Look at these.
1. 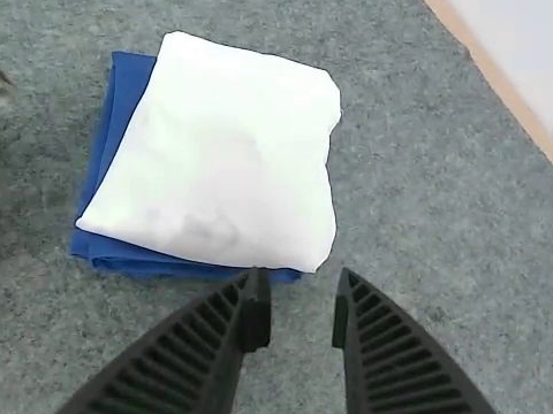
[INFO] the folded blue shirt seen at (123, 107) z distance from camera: 311 millimetres.
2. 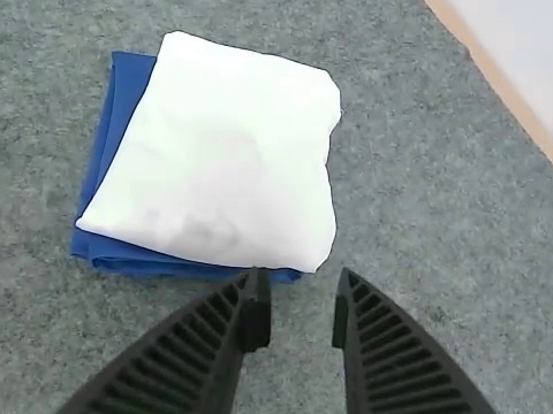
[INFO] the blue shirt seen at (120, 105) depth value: 311 millimetres.
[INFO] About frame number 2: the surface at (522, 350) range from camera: 351 millimetres.
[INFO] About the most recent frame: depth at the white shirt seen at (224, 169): 296 millimetres.
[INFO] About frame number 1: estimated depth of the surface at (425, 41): 413 millimetres.
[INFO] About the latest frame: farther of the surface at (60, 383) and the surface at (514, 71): The surface at (514, 71).
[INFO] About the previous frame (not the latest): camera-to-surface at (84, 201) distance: 290 millimetres.
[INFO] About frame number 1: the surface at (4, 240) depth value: 287 millimetres.
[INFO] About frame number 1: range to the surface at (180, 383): 93 millimetres.
